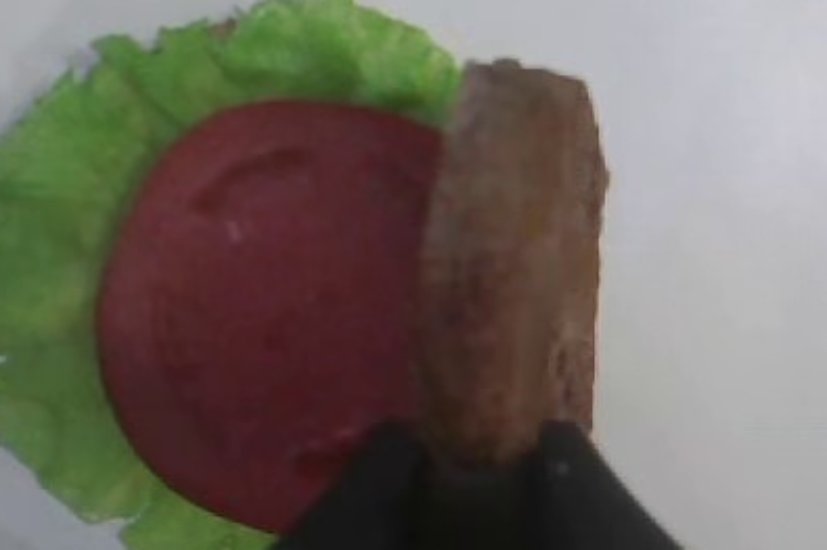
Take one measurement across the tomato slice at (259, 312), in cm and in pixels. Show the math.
Actual span ≈ 8.1 cm
Edge pixels: (240, 521), (280, 100)
Span in pixels = √((280 - 240)² + (521 - 100)²) = 423 px
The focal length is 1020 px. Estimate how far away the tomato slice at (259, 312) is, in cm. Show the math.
Depth = focal length · actual span / span in pixels = 1020 · 8.1 / 423 = 19.5 cm
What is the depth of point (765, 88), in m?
0.218
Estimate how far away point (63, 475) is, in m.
0.203
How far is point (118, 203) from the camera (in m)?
0.194
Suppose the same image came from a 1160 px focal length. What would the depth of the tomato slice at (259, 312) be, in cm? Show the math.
Depth = focal length · actual span / span in pixels = 1160 · 8.1 / 423 = 22.2 cm
